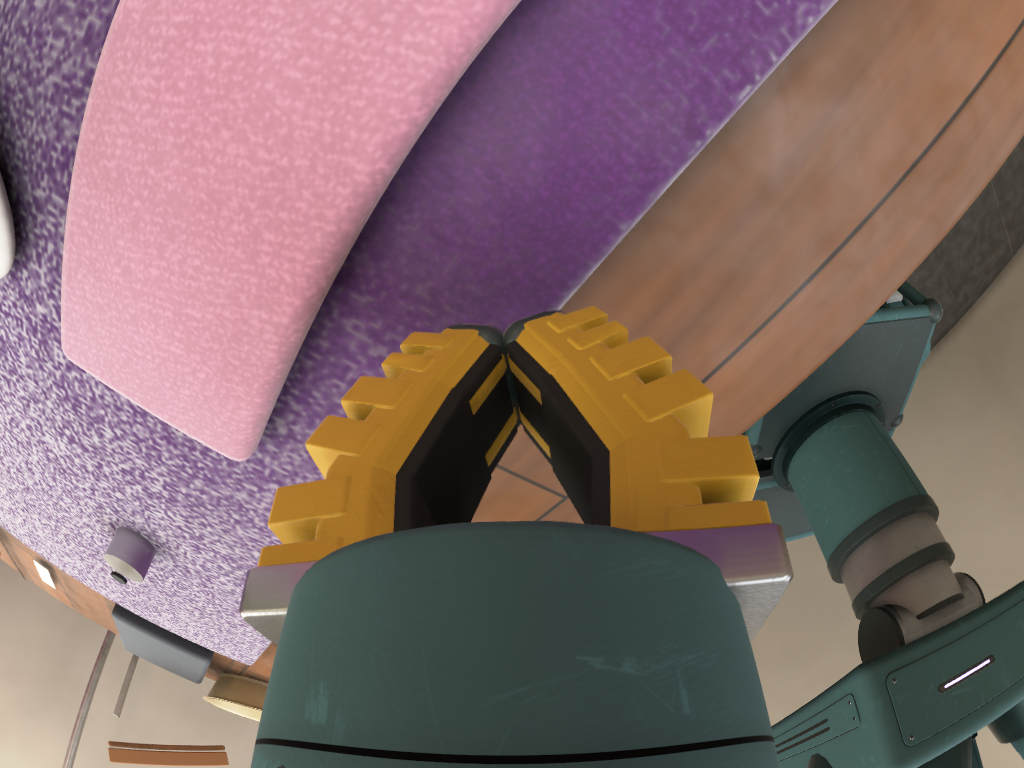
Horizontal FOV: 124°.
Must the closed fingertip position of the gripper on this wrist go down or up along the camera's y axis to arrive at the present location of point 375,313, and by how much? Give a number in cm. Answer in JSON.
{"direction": "up", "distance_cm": 2.6}

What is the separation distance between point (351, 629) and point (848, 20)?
8.26 inches

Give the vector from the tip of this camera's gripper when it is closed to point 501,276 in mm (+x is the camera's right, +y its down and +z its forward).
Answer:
(-3, -36, 28)

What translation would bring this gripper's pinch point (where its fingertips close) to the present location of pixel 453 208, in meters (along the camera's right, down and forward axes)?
(-0.017, -0.054, 0.014)

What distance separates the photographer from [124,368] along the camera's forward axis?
0.474 feet

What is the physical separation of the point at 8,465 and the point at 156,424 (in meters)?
0.245

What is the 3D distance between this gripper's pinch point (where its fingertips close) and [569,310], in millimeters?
68

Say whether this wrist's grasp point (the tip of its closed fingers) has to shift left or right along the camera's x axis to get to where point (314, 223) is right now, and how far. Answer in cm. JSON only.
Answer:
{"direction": "left", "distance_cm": 5.4}

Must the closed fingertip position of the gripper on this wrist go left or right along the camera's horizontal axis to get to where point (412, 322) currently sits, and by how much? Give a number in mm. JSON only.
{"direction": "left", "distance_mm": 34}

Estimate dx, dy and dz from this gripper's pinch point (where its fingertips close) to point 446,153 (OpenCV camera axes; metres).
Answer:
(-0.019, -0.067, 0.003)

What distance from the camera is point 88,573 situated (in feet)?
1.074

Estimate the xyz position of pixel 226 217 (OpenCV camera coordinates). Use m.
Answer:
(-0.082, -0.048, 0.112)

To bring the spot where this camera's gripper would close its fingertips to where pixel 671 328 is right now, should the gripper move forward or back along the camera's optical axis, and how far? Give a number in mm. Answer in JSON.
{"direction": "forward", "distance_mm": 62}

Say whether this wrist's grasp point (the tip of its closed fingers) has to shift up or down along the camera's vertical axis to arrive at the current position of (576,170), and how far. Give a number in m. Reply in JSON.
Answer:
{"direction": "up", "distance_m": 0.063}

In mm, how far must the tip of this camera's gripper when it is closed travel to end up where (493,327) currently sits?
17

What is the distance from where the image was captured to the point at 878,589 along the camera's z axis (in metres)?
0.363

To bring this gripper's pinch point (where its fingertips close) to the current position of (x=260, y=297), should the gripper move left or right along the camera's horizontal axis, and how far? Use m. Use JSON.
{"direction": "left", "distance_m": 0.077}

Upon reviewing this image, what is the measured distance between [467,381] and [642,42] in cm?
10.2

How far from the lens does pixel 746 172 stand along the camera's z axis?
14.0 cm

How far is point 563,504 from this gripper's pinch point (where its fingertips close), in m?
0.147
